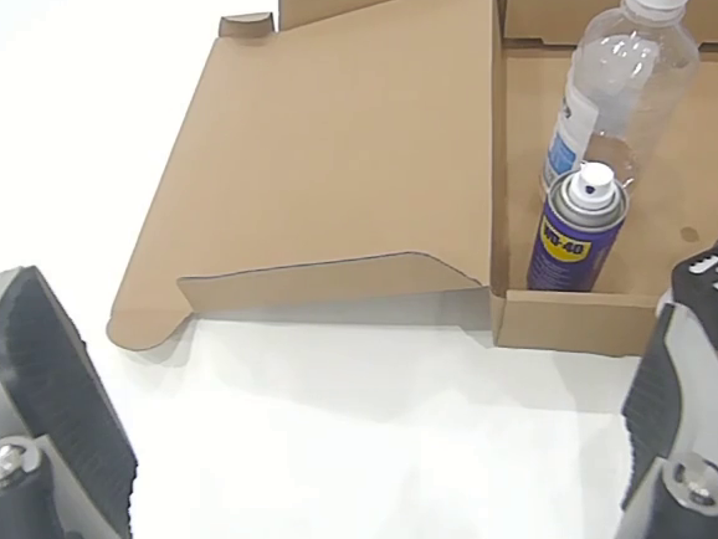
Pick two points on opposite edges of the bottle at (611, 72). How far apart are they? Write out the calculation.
Real span ≈ 6.4 cm
Endpoints: (574, 54), (676, 105)
Apparent span = √((676 − 574)² + (105 − 54)²) = 114 px
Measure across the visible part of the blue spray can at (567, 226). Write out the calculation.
Real span ≈ 4.1 cm
Endpoints: (541, 219), (615, 239)
Apparent span = √((615 − 541)² + (239 − 219)²) = 77 px
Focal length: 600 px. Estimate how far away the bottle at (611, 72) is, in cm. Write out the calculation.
Distance = focal length × real span ÷ apparent span = 600 × 6.4 ÷ 114 = 33.7 cm
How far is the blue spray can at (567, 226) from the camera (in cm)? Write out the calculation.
Distance = focal length × real span ÷ apparent span = 600 × 4.1 ÷ 77 = 31.9 cm
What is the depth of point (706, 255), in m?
0.26
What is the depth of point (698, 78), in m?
0.49
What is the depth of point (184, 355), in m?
0.41
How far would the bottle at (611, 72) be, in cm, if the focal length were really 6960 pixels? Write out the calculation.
Distance = focal length × real span ÷ apparent span = 6960 × 6.4 ÷ 114 = 390.7 cm
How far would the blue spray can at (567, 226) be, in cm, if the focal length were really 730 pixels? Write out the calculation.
Distance = focal length × real span ÷ apparent span = 730 × 4.1 ÷ 77 = 38.9 cm
